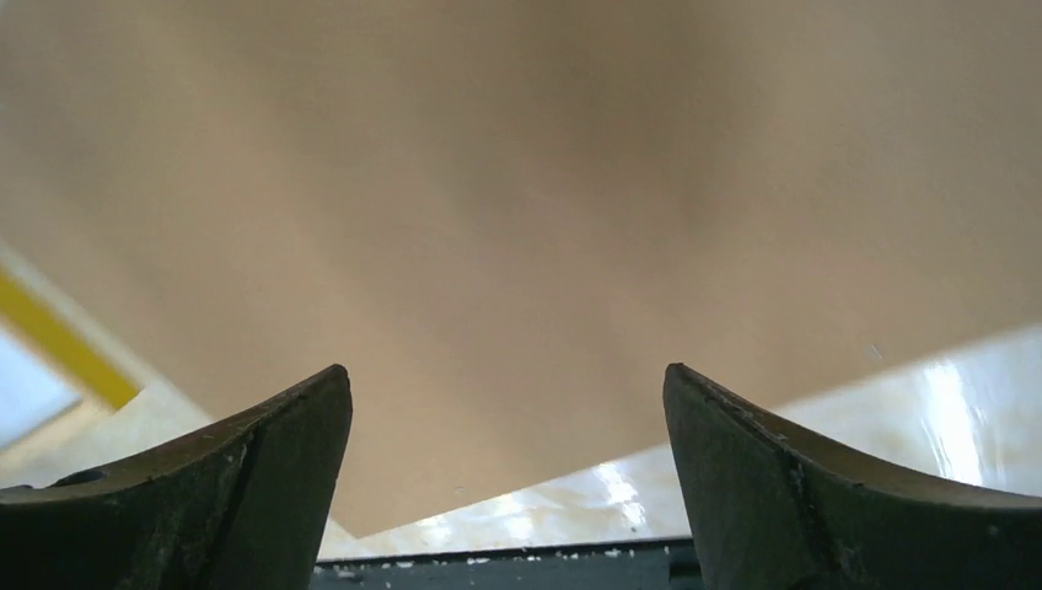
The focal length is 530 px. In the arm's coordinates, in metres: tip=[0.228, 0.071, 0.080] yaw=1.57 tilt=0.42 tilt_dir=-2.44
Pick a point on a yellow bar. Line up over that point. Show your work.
Yellow bar: pixel (41, 326)
Going straight down, the gripper lands at: (558, 263)
Error right in the image: about -0.308 m
Error up in the image: about -0.084 m
Image right, in the arm's axes = (cos(yaw), sin(yaw)) = (cos(1.57), sin(1.57)) = (0.001, 1.000)
Image up, in the arm's axes = (-sin(yaw), cos(yaw)) = (-1.000, 0.001)
Move = error right * image right + error up * image up = -0.308 * (0.001, 1.000) + (-0.084) * (-1.000, 0.001) = (0.084, -0.308) m
New position = tip + move = (0.228, 0.071) + (0.084, -0.308) = (0.312, -0.237) m
Distance to move = sqrt(0.084^2 + (-0.308)^2) = 0.319 m
Already lined up (within 0.02 m)? 0.319 >= 0.02, so no
